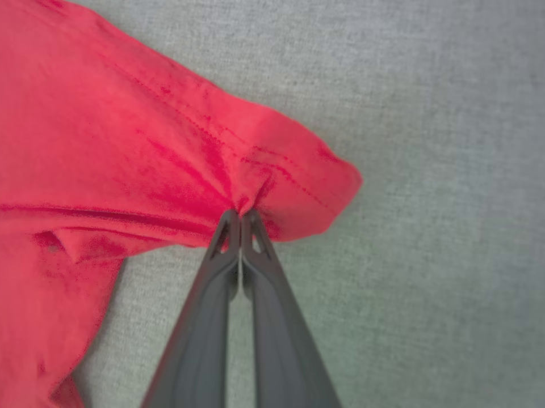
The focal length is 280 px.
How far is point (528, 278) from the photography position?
0.429 ft

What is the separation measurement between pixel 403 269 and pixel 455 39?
109mm

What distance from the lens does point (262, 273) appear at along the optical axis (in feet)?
0.24

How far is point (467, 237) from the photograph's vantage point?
0.13 m

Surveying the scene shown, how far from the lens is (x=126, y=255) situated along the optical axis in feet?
0.40

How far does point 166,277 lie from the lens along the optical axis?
0.413ft

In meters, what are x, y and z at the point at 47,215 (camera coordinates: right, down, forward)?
(-0.107, 0.006, 0.118)

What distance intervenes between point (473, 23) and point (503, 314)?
13.4cm

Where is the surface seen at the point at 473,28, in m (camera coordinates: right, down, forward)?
(0.094, -0.082, 0.135)

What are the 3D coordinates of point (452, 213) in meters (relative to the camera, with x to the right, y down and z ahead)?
(0.078, 0.004, 0.130)

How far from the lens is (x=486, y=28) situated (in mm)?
136

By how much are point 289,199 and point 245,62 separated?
2.90 inches

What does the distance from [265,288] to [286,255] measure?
0.06 metres

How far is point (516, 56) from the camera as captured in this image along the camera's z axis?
135mm

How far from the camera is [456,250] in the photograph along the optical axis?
0.13 m

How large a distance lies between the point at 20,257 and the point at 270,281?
0.13 m

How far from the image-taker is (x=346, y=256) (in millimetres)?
129

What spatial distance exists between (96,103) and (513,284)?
0.689 ft
